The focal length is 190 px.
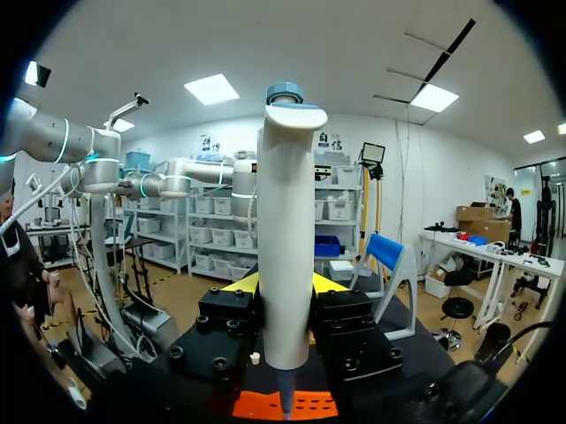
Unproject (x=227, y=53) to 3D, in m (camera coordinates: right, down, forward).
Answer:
(-0.613, -1.587, 1.375)

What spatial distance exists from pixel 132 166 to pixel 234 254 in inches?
98.95

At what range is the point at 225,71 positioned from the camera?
1.70 m

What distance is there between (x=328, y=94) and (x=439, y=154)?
7.395 ft

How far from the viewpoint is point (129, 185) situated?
2.255ft

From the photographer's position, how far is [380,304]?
14.45 inches

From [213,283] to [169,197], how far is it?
196.8 cm

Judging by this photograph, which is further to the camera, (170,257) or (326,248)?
(170,257)

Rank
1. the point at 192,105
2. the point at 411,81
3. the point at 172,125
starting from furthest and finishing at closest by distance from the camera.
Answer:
the point at 172,125, the point at 192,105, the point at 411,81

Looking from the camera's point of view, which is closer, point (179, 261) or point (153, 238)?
point (179, 261)

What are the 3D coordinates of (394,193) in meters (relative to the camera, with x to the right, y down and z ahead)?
(1.660, -0.193, 2.525)

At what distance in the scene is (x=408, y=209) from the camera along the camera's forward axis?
8.201 ft

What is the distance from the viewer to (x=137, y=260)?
8.421 feet

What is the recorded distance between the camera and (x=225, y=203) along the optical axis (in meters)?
2.37

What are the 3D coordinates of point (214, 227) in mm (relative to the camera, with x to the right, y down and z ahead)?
(-1151, 335, 2804)

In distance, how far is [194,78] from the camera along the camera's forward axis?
5.603 ft

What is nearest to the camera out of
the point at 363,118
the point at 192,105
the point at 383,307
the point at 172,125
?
the point at 383,307

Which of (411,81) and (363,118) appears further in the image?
(363,118)

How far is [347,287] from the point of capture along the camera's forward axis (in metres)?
0.75

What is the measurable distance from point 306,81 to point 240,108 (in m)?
1.19

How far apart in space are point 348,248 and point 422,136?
2.38m

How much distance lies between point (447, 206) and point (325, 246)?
2.45 meters

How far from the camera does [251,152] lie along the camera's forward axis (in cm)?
230.9
